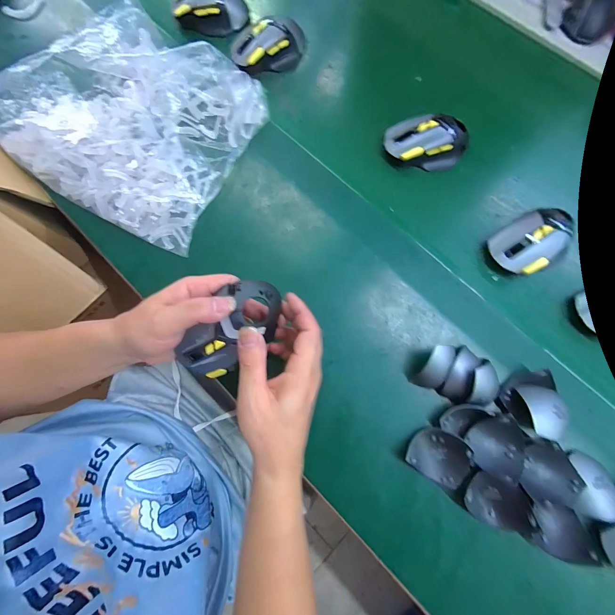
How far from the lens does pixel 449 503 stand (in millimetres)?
307

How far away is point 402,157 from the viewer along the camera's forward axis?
0.38 metres

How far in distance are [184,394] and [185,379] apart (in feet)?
0.09

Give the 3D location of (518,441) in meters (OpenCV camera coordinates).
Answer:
(0.224, 0.142, 0.298)

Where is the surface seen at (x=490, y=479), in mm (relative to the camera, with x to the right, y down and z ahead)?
(196, 184, 302)

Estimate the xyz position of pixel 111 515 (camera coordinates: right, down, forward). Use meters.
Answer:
(-0.182, 0.193, 0.261)

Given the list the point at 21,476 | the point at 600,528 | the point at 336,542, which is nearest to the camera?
the point at 21,476

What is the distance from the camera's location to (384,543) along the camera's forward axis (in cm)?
30.2

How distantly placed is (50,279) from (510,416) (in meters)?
0.57

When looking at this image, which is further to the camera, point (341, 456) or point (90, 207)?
point (90, 207)

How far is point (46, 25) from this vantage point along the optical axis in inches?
19.14

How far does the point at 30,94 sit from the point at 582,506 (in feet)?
2.70

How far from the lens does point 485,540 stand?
297mm

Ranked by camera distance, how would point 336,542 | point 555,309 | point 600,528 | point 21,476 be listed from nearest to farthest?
point 21,476, point 600,528, point 555,309, point 336,542

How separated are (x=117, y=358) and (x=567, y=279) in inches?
21.10

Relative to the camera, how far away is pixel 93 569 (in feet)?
0.71

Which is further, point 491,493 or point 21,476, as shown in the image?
point 491,493

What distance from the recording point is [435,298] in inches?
14.27

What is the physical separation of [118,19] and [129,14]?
29 millimetres

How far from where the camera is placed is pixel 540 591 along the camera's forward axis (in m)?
0.29

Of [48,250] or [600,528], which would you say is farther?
[48,250]

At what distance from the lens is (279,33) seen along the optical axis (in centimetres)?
41.4

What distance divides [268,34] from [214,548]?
68.6 cm
